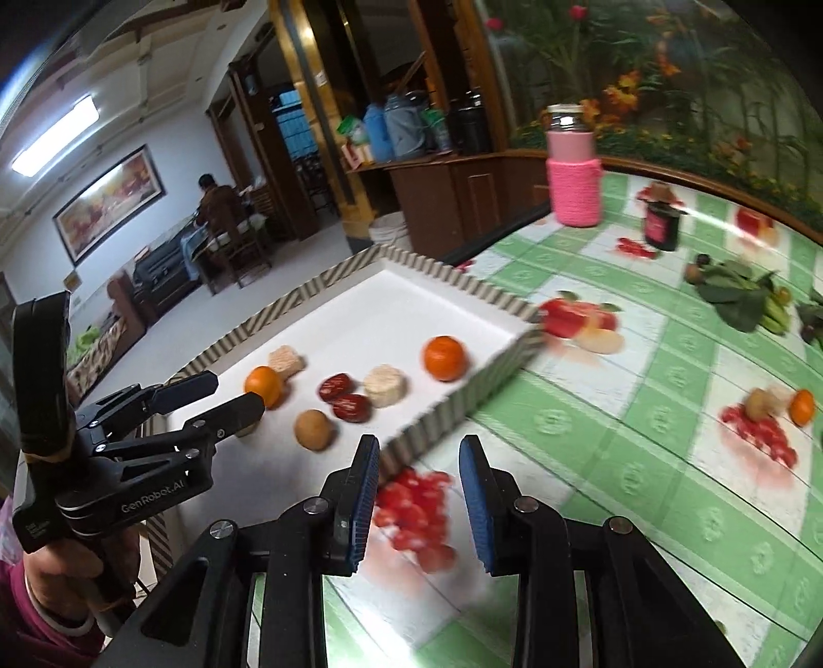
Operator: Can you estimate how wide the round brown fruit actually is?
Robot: about 3.0 cm
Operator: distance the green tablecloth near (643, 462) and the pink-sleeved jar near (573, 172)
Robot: about 37.6 cm
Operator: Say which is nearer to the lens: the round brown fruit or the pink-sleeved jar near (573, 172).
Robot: the round brown fruit
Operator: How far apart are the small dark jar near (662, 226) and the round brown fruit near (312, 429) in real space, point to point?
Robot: about 45.7 cm
